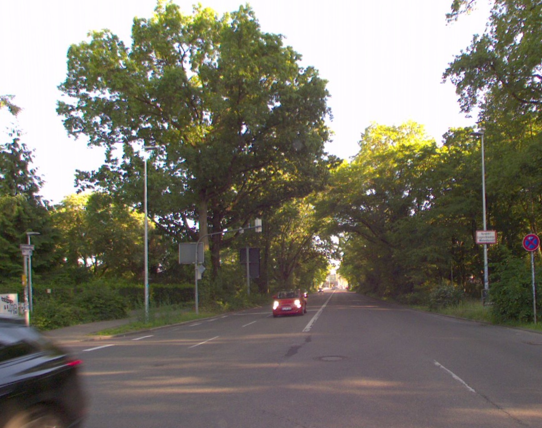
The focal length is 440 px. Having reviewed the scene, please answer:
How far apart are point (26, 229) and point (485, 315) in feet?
87.0

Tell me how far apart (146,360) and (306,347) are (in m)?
3.73

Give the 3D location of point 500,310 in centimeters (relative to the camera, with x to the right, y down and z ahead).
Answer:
(865, 350, 1510)

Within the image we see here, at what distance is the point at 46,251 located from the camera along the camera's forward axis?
3074 centimetres

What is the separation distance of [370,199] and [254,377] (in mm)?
34763

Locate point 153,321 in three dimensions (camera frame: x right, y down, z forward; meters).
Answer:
(-5.59, 5.17, 21.51)

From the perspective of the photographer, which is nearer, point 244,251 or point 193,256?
point 193,256

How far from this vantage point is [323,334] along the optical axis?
519 inches

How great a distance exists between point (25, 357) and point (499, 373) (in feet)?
21.8

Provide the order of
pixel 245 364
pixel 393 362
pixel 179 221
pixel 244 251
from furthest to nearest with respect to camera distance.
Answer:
pixel 244 251 > pixel 179 221 > pixel 245 364 > pixel 393 362

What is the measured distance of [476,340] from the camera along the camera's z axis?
35.7 feet

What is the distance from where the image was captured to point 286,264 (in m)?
71.0

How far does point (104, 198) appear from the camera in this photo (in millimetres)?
25355

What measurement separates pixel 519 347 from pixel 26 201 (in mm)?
29372

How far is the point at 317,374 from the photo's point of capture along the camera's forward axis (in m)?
6.98

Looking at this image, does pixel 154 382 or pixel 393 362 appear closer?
pixel 154 382

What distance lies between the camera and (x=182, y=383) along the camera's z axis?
7.06m

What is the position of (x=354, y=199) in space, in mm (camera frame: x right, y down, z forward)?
(8072, -1333, 41331)

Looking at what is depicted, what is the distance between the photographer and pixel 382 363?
7834 millimetres

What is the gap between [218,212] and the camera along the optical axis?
35729mm

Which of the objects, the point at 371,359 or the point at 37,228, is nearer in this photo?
the point at 371,359

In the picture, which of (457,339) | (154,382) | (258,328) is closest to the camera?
(154,382)

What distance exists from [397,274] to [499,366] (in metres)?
34.4
